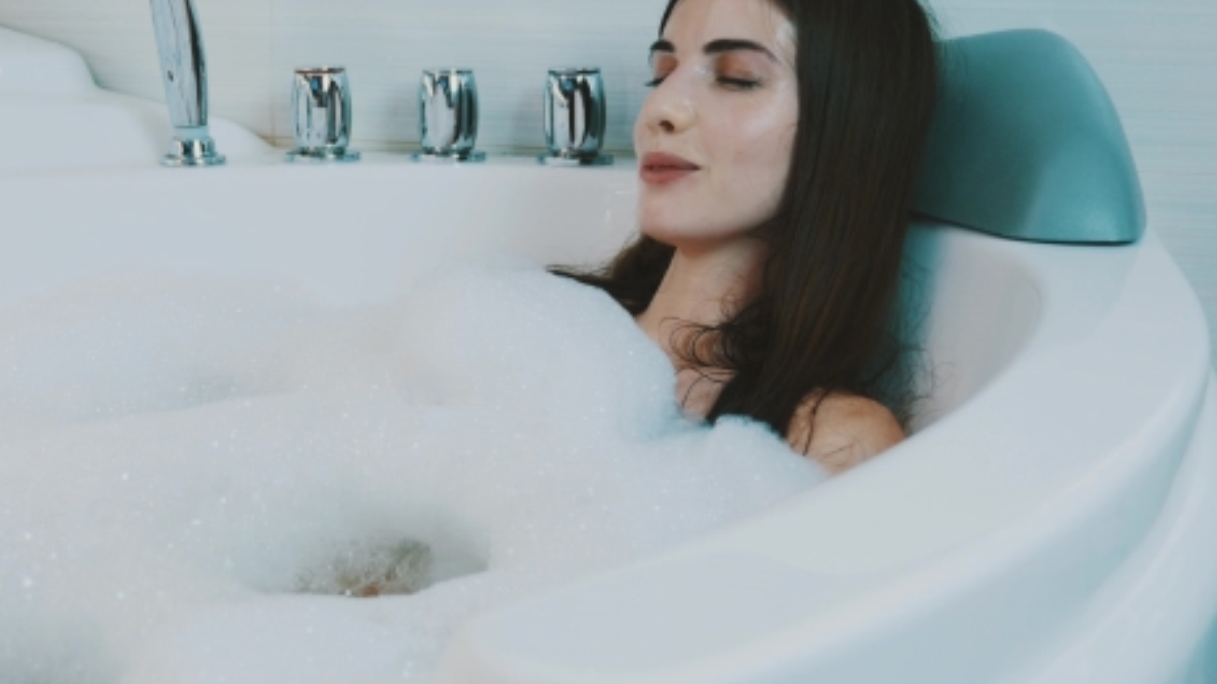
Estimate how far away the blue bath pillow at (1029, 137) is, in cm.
112.0
